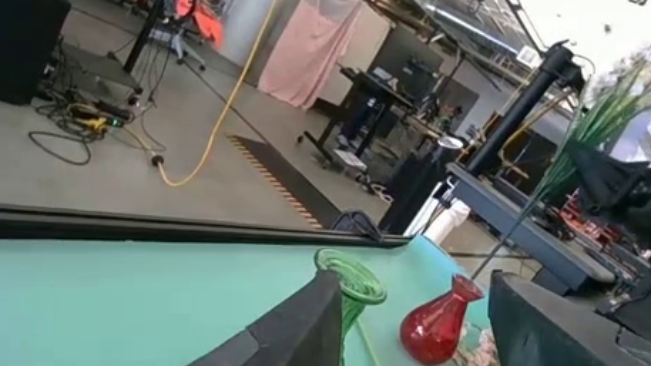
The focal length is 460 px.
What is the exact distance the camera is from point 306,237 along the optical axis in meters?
0.609

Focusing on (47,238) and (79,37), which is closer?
(47,238)

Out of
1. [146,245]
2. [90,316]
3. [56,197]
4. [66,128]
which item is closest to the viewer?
[90,316]

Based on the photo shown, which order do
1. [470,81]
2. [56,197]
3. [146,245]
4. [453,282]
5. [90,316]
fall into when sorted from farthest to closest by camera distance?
1. [470,81]
2. [56,197]
3. [453,282]
4. [146,245]
5. [90,316]

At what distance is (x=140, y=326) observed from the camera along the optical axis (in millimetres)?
344

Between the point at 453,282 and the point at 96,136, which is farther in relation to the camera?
the point at 96,136

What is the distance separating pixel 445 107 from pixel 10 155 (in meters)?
4.016

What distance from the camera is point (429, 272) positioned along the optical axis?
2.519 feet

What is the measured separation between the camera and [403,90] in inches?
170.93

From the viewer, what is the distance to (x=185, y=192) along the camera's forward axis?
2.507 meters

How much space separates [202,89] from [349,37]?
1.907 m

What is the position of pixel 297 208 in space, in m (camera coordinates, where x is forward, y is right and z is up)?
(3.095, -0.179, -0.172)

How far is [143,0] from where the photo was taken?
4.004 meters

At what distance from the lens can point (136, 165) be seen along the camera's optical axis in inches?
97.54

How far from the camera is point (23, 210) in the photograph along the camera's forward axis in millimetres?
360

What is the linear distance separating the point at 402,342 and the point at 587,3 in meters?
4.221

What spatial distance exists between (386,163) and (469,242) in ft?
4.228

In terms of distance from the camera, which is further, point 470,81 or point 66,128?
point 470,81

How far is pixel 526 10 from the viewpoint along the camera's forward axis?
14.331 feet

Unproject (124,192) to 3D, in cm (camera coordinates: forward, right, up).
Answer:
(219.0, -89.7, -4.8)

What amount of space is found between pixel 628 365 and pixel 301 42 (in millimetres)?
5649

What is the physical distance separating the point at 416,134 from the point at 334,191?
139.3 cm

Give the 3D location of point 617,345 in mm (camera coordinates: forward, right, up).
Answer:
(63, 44, -24)
